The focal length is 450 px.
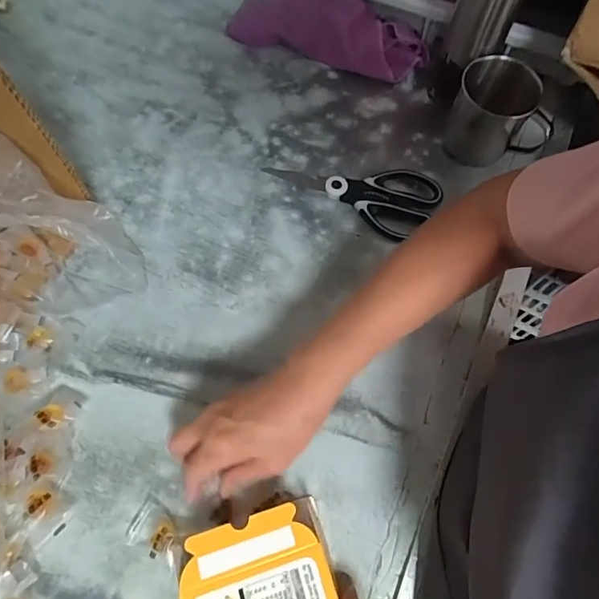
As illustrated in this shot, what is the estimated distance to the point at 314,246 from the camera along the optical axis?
47.3cm

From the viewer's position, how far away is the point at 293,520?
13.52 inches

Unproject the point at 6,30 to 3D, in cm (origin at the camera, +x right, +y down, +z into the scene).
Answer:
(-38.6, -35.4, 60.0)

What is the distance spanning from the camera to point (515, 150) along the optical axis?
0.500m

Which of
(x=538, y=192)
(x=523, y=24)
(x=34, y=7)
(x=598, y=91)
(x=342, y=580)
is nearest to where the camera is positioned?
(x=538, y=192)

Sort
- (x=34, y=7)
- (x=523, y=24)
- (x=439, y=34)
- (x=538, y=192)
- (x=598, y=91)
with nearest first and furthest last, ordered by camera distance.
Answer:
1. (x=538, y=192)
2. (x=598, y=91)
3. (x=523, y=24)
4. (x=439, y=34)
5. (x=34, y=7)

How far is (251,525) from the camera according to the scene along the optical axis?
34.3 centimetres

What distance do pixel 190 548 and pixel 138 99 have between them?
0.499 meters

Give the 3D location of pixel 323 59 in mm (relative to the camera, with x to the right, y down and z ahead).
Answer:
(33, -328, 618)

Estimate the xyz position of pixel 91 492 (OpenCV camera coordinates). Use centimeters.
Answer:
(-17.3, 16.1, 38.1)

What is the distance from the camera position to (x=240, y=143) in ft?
1.757

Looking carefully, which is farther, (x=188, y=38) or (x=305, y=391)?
(x=188, y=38)

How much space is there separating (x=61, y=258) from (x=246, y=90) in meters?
0.307

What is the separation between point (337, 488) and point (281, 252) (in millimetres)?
234

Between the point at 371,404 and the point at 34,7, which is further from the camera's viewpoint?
the point at 34,7

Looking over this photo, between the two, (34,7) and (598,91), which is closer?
(598,91)

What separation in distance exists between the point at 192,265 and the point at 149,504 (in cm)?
22.4

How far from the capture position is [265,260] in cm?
47.1

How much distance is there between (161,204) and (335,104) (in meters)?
0.251

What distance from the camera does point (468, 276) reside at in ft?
1.126

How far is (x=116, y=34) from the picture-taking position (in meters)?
0.616

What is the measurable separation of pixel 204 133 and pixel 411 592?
0.507 metres

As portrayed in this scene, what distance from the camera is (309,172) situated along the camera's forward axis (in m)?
0.515
